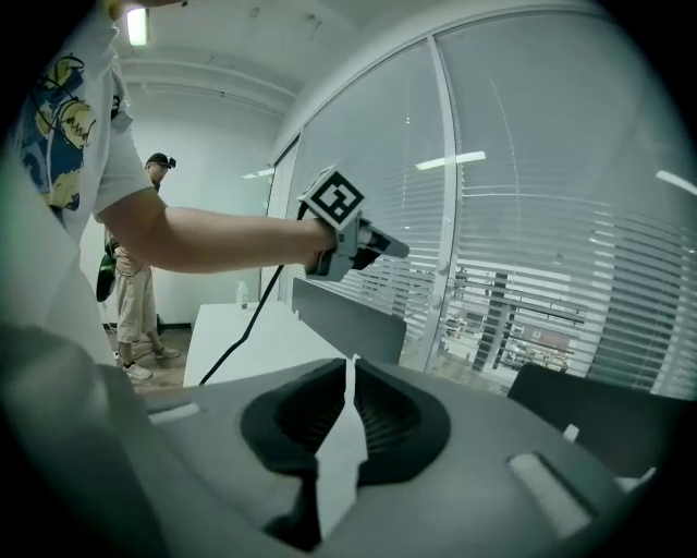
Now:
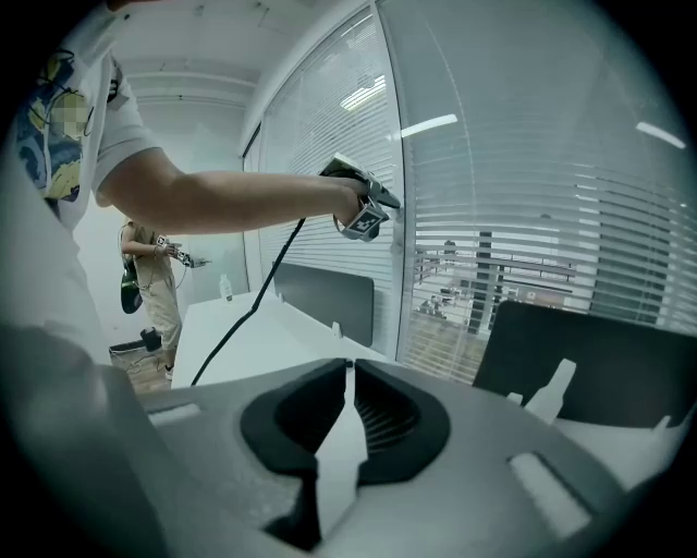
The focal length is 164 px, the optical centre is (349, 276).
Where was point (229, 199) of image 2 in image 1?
moved
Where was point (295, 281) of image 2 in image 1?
[313, 302]
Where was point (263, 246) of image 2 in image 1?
hidden
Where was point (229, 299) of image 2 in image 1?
[244, 307]
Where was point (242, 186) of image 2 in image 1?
moved
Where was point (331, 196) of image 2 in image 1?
moved
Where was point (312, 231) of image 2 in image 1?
hidden
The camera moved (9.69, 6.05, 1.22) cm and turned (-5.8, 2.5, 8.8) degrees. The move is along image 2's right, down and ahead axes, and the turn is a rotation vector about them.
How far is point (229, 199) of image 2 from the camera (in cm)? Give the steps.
Same point in image 1: it moved, so can't triangulate
Estimated depth ≈ 15.7 cm
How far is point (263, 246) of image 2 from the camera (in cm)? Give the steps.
Same point in image 1: hidden, so can't triangulate
Estimated depth ≈ 126.8 cm
